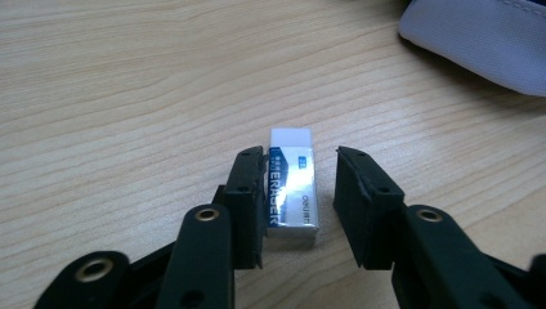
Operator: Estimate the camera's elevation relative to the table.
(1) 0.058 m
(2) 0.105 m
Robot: 2
